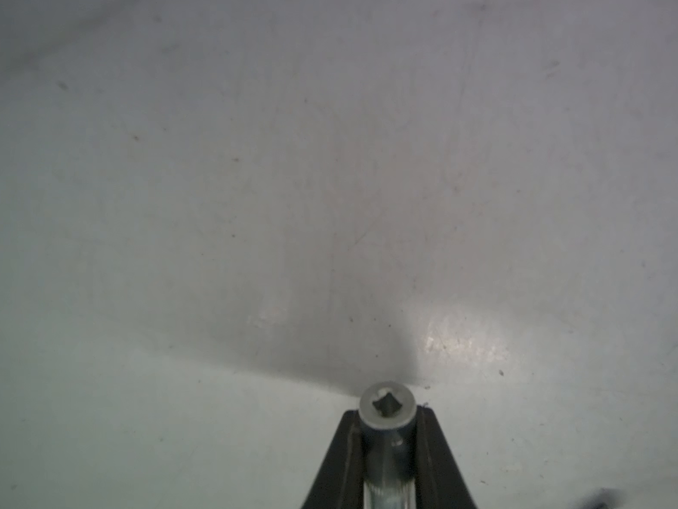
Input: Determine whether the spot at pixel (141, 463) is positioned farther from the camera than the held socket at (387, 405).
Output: Yep
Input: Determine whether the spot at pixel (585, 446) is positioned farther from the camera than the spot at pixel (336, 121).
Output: Yep
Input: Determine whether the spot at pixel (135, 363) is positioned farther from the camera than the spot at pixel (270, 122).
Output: Yep
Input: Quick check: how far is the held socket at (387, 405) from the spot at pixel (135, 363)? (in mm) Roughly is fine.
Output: 85
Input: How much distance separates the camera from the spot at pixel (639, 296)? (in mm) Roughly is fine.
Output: 83
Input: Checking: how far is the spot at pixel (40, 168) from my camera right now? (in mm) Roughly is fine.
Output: 86
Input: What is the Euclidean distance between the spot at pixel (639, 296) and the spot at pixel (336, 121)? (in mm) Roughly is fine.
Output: 109
